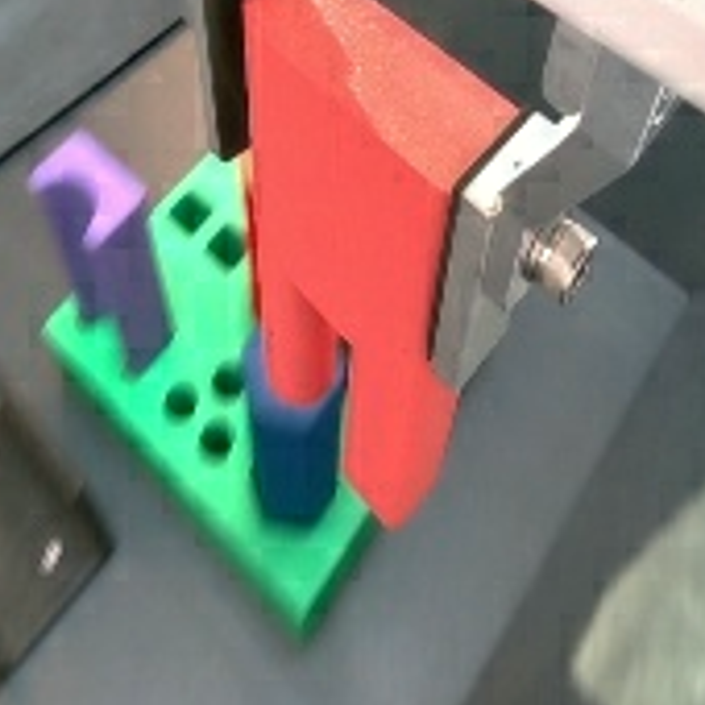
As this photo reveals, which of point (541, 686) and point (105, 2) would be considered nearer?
point (541, 686)

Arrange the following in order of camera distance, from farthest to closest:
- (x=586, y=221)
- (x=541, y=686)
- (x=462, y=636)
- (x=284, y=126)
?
(x=586, y=221), (x=462, y=636), (x=541, y=686), (x=284, y=126)

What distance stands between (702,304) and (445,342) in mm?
461

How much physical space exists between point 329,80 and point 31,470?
0.381 m

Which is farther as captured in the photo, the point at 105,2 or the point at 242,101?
the point at 105,2

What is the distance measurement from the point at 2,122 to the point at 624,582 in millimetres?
552

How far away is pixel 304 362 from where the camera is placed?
0.632 ft

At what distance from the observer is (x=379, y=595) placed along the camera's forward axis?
1.364 ft

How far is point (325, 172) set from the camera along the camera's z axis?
0.134m

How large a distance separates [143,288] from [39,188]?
0.070 meters

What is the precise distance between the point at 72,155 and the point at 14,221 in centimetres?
21.3

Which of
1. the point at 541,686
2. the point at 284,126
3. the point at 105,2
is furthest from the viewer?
the point at 105,2

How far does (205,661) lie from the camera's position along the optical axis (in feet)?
1.282

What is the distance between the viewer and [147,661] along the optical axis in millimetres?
388

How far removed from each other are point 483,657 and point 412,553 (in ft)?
0.209

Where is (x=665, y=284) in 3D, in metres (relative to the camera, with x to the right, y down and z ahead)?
(0.253, -0.042, 0.536)

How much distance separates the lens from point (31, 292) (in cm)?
49.5

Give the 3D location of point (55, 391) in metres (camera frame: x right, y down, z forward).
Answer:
(-0.217, 0.022, 0.461)

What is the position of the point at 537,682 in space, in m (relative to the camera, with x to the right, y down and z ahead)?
(0.102, 0.138, 0.365)

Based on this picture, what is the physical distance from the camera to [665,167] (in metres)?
0.507

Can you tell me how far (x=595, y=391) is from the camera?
49.0cm

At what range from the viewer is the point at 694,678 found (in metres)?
0.315

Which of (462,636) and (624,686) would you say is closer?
(624,686)
